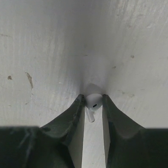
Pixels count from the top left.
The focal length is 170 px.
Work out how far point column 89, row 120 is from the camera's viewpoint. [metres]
0.166m
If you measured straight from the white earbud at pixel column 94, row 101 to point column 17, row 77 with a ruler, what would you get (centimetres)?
6.8cm
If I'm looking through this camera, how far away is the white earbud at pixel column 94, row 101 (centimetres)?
14.9cm
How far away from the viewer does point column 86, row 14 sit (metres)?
0.110m
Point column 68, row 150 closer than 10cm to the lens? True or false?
true
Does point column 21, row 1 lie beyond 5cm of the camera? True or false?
true
